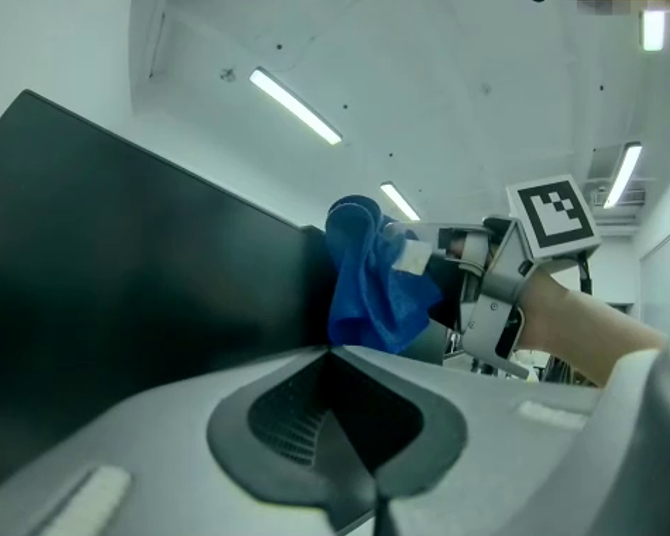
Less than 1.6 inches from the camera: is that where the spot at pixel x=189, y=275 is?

no

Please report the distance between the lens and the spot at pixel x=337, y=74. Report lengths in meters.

about 1.822 meters

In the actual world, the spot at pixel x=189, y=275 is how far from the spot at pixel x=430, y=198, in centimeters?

about 427.0 centimeters

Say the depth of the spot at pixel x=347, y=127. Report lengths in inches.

about 101.7 inches

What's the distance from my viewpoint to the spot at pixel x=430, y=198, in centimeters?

about 369.6 centimeters

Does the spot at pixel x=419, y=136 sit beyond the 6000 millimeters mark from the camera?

no

